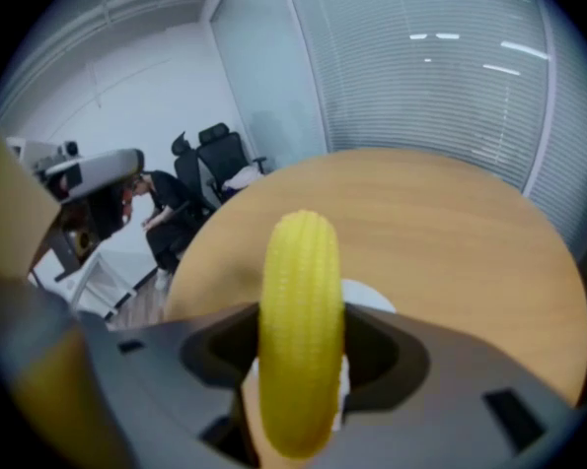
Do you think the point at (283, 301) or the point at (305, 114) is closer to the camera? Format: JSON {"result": "point at (283, 301)"}
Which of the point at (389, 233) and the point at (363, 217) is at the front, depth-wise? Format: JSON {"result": "point at (389, 233)"}
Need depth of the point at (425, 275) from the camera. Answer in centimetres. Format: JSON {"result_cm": 14.3}
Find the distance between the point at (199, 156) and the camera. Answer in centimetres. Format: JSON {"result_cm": 133.0}
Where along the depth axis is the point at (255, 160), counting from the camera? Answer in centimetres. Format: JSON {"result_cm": 145.0}
